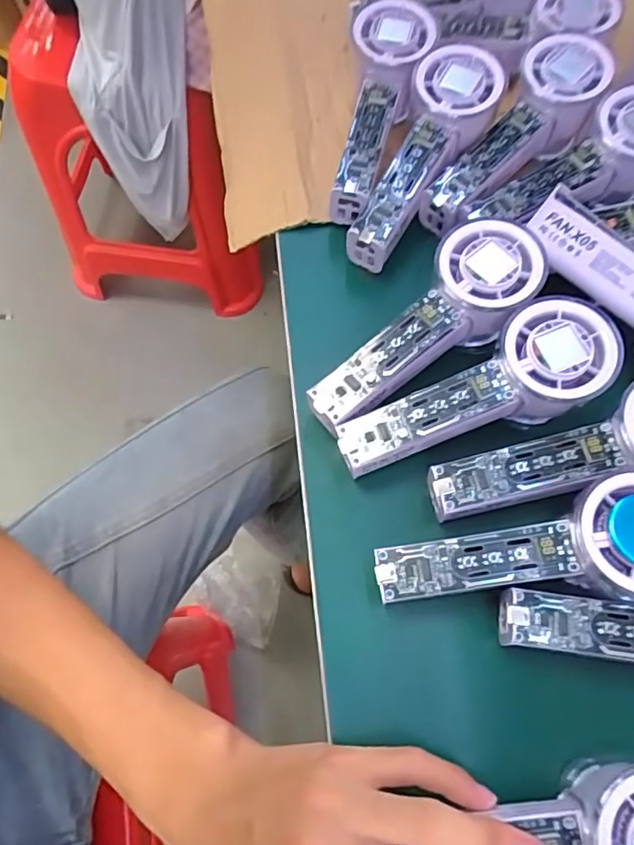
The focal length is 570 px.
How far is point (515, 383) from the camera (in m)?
0.287
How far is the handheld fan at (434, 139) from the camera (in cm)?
36.0
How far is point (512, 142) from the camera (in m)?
0.353
